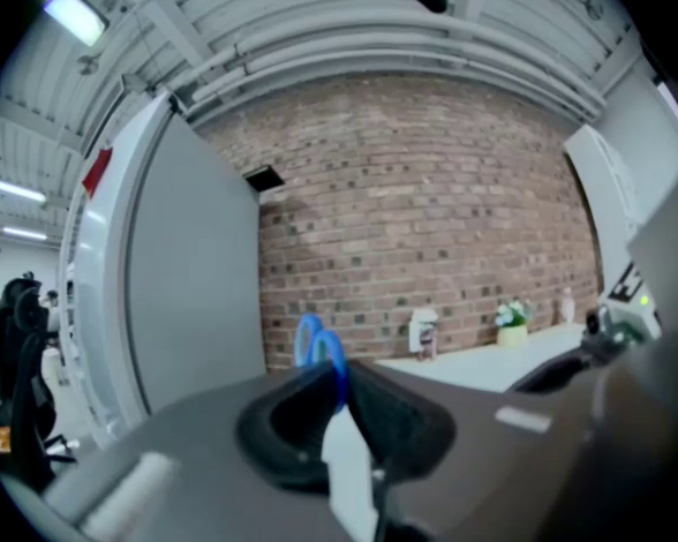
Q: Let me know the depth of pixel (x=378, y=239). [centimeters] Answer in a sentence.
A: In this image, the depth of pixel (x=378, y=239) is roughly 69.1 centimeters.
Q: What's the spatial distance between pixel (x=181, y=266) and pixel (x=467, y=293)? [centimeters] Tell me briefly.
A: Straight-line distance, pixel (x=181, y=266) to pixel (x=467, y=293): 95.1 centimeters.
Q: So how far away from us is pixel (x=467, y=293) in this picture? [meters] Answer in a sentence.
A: The distance from the camera to pixel (x=467, y=293) is 0.617 meters.
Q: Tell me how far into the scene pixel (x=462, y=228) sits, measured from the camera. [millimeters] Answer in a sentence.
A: The range from the camera to pixel (x=462, y=228) is 645 millimeters.
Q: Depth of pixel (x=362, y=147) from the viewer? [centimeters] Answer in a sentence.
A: The estimated depth of pixel (x=362, y=147) from the camera is 74.6 centimeters.
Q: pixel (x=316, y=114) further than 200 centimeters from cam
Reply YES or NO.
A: NO
